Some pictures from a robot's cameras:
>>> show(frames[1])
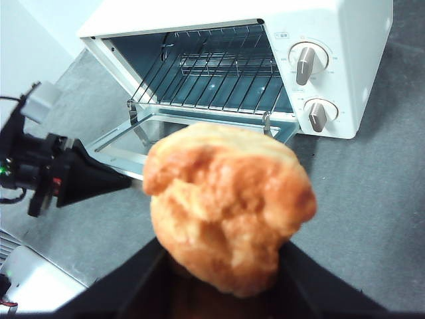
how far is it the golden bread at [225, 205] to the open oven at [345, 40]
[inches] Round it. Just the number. 9
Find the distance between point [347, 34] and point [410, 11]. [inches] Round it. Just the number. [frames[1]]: 12
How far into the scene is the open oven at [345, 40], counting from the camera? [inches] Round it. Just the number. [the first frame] 10
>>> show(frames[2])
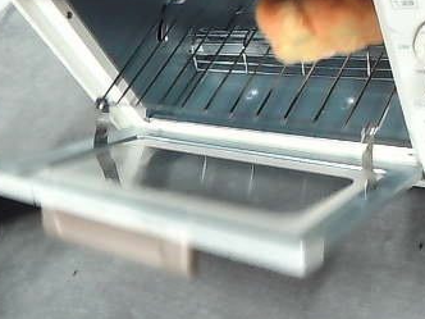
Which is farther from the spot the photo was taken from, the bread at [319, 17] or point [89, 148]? point [89, 148]
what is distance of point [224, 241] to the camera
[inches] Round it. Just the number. 12
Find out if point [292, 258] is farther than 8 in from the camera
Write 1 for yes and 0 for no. 1
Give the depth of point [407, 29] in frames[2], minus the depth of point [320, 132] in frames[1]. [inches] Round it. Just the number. -3
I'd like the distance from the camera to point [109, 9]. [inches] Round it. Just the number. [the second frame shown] 20
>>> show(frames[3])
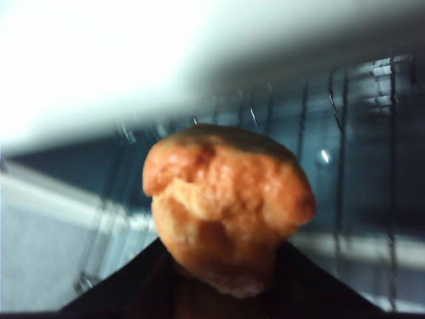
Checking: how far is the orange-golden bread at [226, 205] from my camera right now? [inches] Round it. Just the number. 3
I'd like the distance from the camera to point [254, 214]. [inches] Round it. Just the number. 3
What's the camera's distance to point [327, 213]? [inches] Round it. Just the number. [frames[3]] 8
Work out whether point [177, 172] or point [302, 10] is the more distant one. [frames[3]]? point [302, 10]
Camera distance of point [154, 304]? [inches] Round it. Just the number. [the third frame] 3
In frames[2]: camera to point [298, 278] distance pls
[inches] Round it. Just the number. 16
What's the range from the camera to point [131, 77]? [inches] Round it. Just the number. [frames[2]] 21
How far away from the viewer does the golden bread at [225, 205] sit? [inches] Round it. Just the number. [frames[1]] 3
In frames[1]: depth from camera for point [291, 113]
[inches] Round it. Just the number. 15
